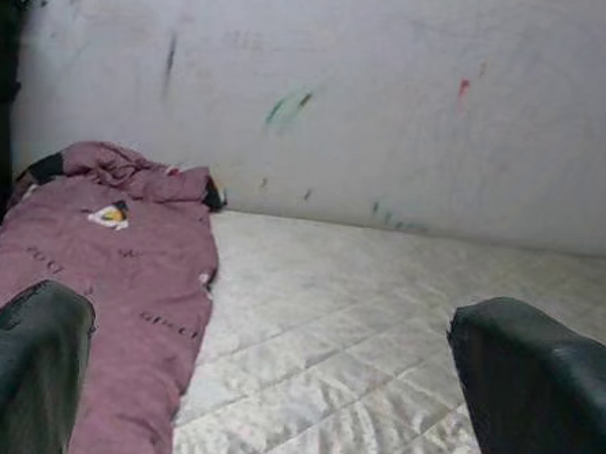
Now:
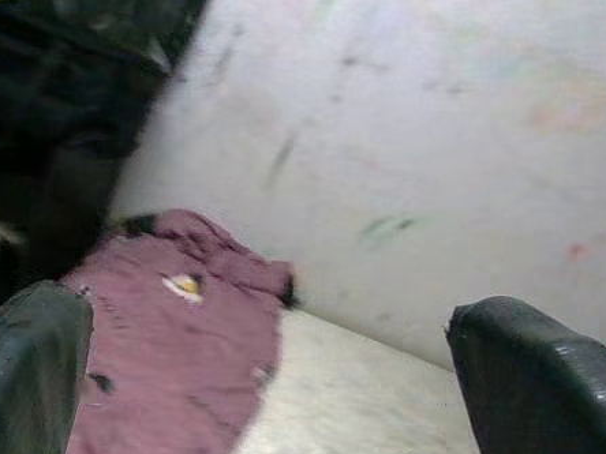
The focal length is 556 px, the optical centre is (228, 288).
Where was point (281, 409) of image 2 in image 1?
[231, 303]
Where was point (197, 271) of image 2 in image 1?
[117, 199]
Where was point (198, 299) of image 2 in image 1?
[125, 224]
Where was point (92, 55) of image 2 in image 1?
out of view
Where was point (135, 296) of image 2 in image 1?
[64, 238]
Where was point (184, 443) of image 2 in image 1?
[150, 356]
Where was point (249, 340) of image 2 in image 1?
[185, 249]
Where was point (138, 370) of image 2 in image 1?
hidden
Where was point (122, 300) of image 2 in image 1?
[52, 245]
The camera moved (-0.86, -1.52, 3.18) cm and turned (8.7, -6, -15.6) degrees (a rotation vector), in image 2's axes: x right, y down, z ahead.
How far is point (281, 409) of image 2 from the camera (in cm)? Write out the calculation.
In image 1: (231, 303)
Lens distortion: small
With the camera's turn undone = (231, 303) rotated by (-8.7, 6, 15.6) degrees = (273, 396)
Parallax in y = 396 - 409 = -13 px
Pixels from centre = 396 - 288 = 108 px
Depth = (focal length · move down - pixels from centre · move ahead) / parallax = (556 · (-1.52) - 108 · 3.18) / (-13) = (-845.12 - 343.44) / (-13) = -1188.56 / (-13) = 91.4 cm
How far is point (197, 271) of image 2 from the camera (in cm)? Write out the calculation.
In image 1: (117, 199)
Lens distortion: small
With the camera's turn undone = (117, 199) rotated by (-8.7, 6, 15.6) degrees = (193, 266)
Parallax in y = 266 - 271 = -5 px, too small to triangulate
Depth by eye ≈ 125.0 cm
